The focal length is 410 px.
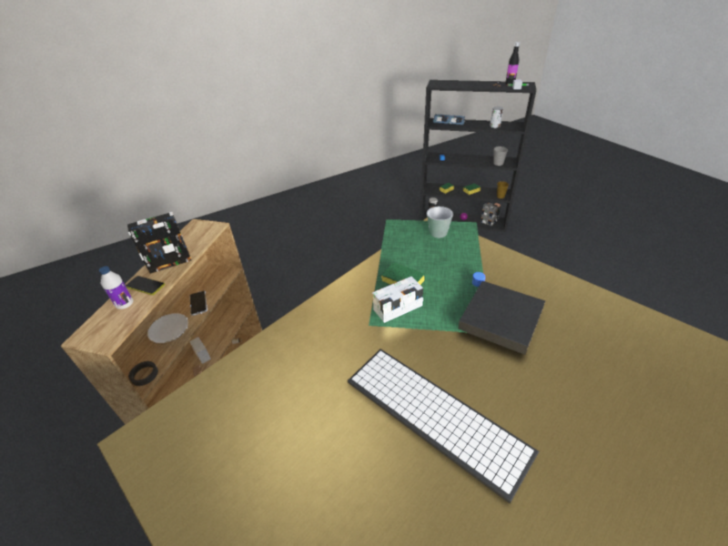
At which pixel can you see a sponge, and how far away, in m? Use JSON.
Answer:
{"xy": [400, 273], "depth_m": 1.288}

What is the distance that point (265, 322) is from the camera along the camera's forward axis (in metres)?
2.492

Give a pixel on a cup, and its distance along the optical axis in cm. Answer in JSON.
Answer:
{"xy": [439, 226], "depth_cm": 142.9}

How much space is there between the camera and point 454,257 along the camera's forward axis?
1.382 metres

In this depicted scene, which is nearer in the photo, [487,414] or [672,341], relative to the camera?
[487,414]

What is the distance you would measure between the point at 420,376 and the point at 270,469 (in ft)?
1.321

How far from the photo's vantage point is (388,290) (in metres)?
1.165

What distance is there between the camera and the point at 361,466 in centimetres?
85.8

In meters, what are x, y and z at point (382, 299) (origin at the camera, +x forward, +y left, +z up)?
(1.138, -0.052, -0.075)

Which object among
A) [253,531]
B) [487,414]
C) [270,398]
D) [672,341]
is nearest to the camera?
[253,531]

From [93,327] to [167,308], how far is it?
424mm

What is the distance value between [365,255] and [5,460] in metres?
2.235

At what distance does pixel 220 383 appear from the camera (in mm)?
1035

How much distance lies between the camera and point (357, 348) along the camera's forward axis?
43.30 inches

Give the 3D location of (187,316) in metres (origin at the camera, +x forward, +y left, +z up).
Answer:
(1.801, 0.782, -0.192)

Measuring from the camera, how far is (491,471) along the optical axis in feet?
2.702

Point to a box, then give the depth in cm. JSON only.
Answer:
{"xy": [398, 298], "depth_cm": 113.8}

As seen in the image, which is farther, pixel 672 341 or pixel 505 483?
pixel 672 341

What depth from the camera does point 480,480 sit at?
32.10 inches

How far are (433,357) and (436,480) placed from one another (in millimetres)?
315
